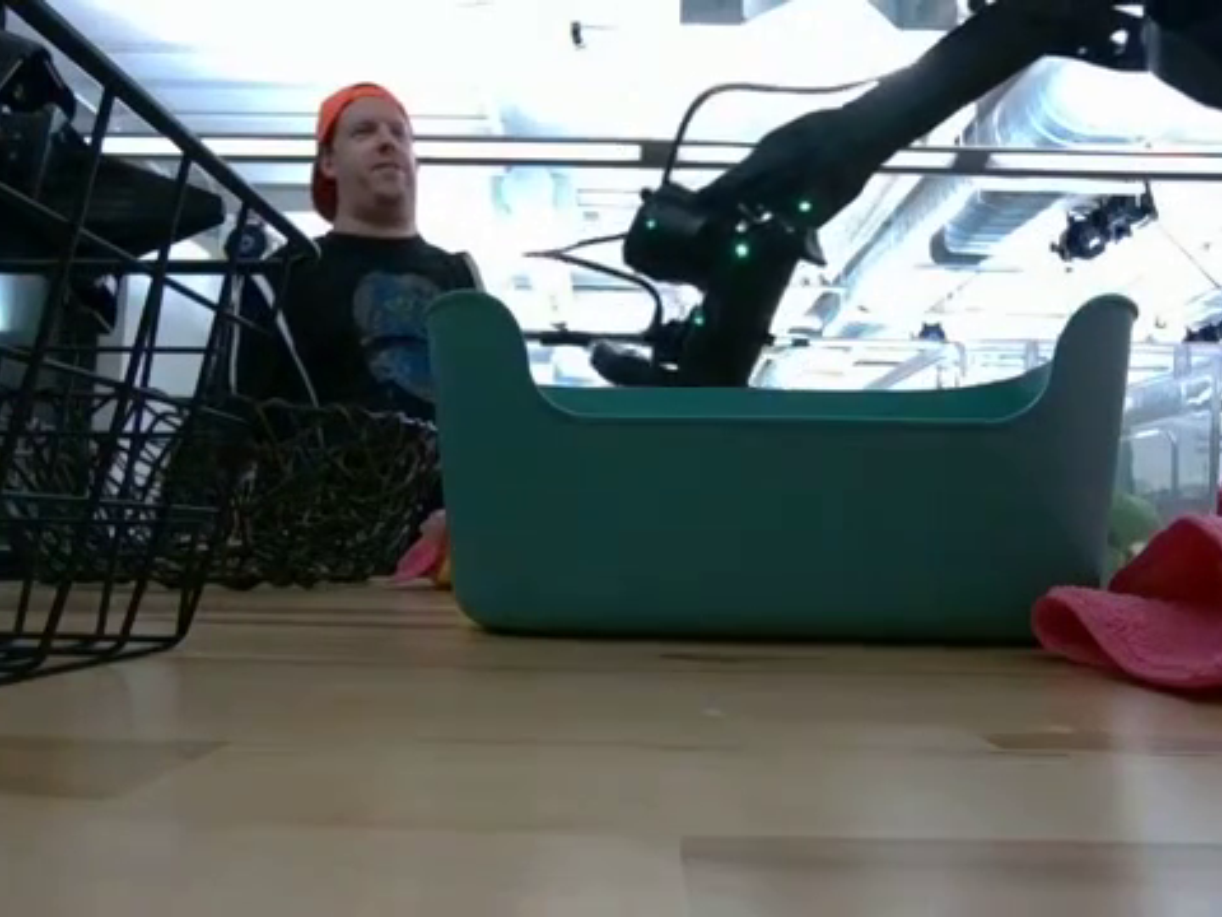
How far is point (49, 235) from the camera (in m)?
0.375
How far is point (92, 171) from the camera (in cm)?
38.9
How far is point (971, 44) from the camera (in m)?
0.529
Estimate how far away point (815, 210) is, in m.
0.602
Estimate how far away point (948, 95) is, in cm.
54.5
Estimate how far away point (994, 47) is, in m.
0.521
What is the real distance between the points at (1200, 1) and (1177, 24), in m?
0.013
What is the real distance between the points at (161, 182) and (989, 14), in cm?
49.3
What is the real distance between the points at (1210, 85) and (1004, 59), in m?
0.115
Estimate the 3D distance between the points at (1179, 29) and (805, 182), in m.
0.218
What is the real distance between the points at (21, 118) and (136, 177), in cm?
4.8
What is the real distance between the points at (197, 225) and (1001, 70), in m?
0.493
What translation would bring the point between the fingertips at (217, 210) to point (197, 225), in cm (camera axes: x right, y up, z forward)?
-0.8, -0.9, -0.4
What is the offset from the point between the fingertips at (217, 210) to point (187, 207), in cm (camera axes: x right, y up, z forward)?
-1.0, -0.2, -1.0
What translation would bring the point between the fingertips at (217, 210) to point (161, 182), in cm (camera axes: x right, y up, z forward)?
-2.1, 1.0, -1.2
